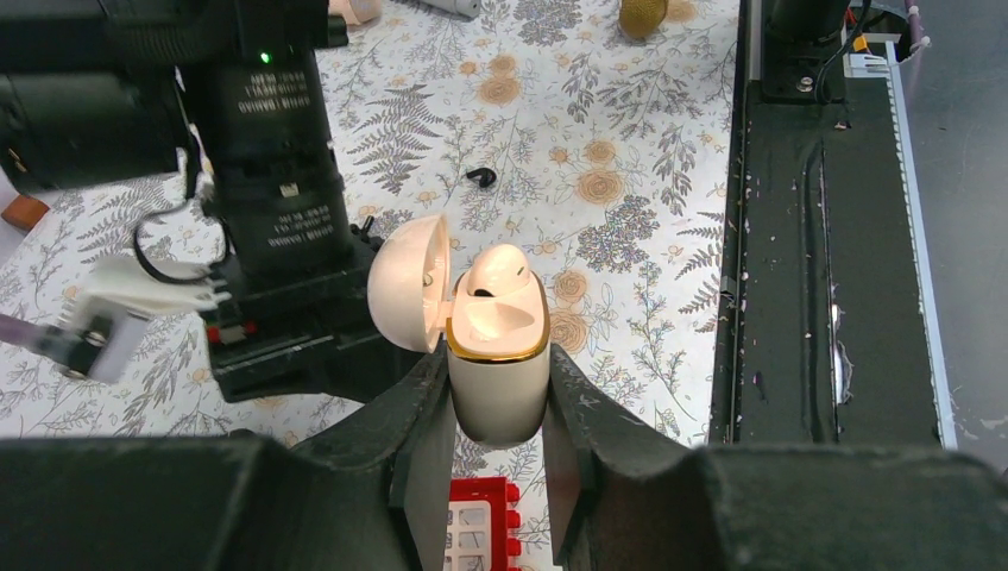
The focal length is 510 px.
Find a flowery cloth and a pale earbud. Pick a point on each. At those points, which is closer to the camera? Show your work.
Flowery cloth: pixel (520, 92), depth ≈ 53.8 cm
Pale earbud: pixel (498, 274), depth ≈ 12.5 cm
Comparison: 12.5 < 53.8
Closer: pale earbud
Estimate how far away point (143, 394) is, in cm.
42.8
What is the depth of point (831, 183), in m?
0.422
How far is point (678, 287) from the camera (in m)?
0.402
